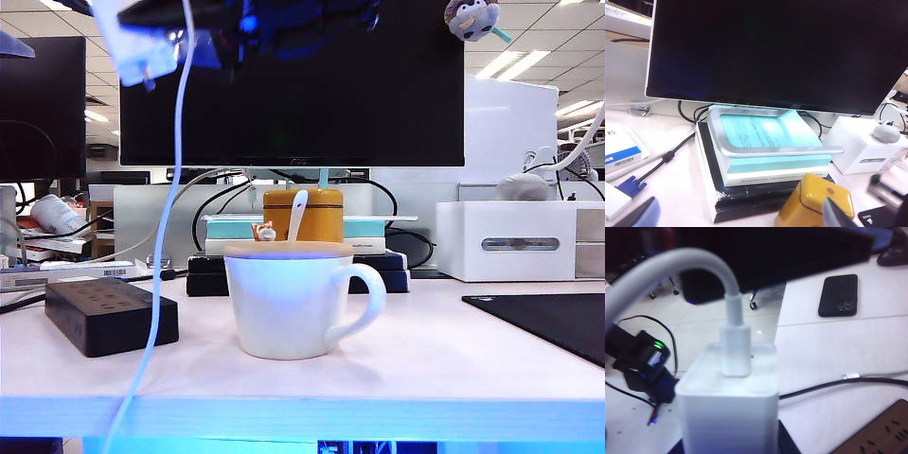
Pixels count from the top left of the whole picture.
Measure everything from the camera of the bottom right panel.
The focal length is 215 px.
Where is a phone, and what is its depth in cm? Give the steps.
Location: (838, 295)
Edges: (821, 295), (857, 295)
Span in the image = 857 - 821 = 36 px
Physical span ≈ 8.6 cm
Distance from the camera = focal length · physical span / span in the image = 215 · 8.6 / 36 = 51.4 cm
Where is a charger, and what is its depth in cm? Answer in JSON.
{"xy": [727, 402], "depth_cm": 6.7}
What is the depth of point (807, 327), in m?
0.504
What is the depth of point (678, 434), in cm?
40.3
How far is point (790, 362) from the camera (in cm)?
44.5
